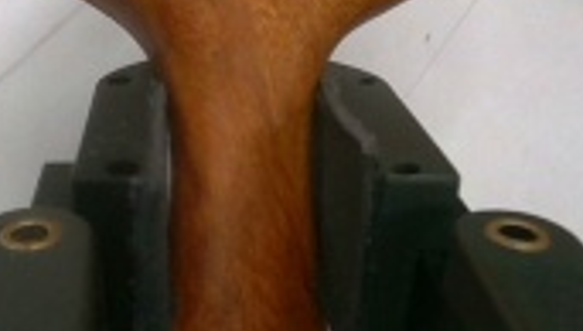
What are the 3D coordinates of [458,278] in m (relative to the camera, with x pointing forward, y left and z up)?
(0.074, -0.016, -0.011)

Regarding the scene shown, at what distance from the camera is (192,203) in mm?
87

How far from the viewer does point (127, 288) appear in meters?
0.07

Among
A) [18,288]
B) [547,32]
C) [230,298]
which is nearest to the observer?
[18,288]

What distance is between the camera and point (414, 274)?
0.08 meters

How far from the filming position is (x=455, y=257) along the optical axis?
2.96 inches

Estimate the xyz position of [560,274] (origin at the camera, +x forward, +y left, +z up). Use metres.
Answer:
(0.072, -0.025, -0.010)

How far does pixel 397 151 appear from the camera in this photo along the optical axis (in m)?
0.08

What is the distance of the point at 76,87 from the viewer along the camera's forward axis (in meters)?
0.20

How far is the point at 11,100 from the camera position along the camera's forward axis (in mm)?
192

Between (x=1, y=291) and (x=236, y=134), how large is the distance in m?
0.04

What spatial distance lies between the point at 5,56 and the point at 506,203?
0.15m

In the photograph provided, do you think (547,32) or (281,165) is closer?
(281,165)

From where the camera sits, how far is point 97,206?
7.4cm

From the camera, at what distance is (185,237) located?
0.286ft

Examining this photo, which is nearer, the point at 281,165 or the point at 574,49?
the point at 281,165

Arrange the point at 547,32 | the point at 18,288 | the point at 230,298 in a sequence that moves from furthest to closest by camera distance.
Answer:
the point at 547,32, the point at 230,298, the point at 18,288

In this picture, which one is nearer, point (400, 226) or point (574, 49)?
point (400, 226)

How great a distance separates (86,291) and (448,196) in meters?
0.04

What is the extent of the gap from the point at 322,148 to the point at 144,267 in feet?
0.09

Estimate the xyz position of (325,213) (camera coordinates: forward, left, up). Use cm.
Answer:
(9.0, -0.4, -0.6)

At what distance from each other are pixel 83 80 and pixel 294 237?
0.13m
